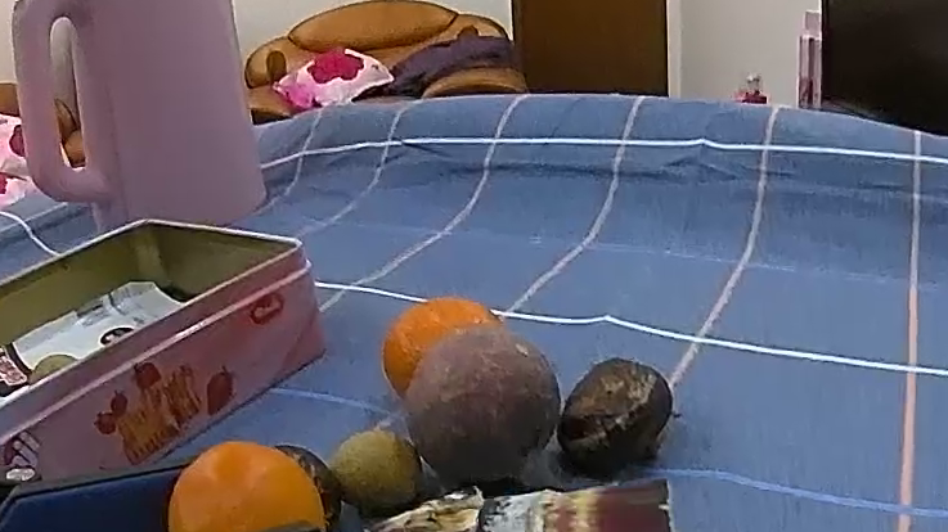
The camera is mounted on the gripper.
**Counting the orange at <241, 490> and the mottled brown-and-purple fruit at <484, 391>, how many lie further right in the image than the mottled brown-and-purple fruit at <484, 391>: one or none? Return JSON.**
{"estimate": "none"}

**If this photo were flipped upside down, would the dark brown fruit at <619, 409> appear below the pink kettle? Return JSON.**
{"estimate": "no"}

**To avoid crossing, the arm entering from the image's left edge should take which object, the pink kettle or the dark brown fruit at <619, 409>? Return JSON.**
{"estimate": "the pink kettle"}

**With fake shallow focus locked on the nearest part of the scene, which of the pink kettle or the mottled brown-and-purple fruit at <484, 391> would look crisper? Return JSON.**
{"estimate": "the mottled brown-and-purple fruit"}

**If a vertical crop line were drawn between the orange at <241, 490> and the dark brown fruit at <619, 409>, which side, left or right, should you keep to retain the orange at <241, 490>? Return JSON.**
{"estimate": "left"}

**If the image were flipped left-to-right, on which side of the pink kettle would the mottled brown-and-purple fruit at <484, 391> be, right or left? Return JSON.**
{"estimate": "left"}

